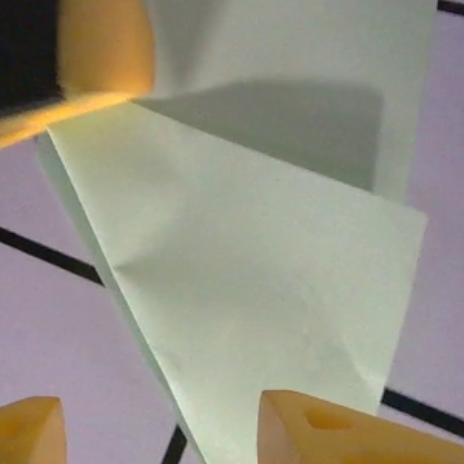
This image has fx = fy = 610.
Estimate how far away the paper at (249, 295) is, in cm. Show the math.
Physical size ~ 7.3 cm
Opposite edges: (146, 352), (410, 209)
Apparent size = sqrt((410 - 146)**2 + (352 - 209)**2) = 300 px
Depth = focal length * physical size / apparent size = 610 * 7.3 / 300 = 14.8 cm
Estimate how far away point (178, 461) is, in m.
0.141
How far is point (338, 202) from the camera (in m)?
0.149
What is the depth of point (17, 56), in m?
0.084
